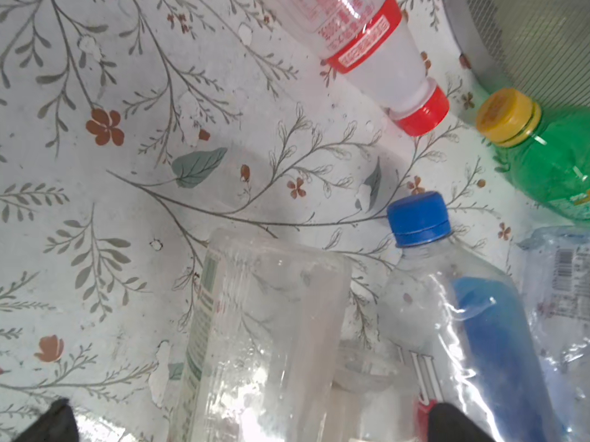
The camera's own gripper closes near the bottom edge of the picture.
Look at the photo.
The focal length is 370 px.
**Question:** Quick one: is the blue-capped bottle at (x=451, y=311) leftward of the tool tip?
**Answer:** no

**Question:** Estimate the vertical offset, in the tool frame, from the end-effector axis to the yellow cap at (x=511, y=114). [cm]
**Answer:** up by 3.7

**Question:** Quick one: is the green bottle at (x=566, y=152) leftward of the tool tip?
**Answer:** no

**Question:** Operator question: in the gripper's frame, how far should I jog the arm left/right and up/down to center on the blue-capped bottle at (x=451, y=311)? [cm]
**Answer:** right by 9.4 and down by 3.6

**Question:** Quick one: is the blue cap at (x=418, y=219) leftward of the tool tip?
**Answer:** no

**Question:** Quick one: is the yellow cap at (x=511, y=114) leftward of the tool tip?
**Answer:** no

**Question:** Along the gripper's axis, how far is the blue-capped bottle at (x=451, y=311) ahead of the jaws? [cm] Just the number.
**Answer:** 8.2

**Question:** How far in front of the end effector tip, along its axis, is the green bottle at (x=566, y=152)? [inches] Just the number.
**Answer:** 6.0

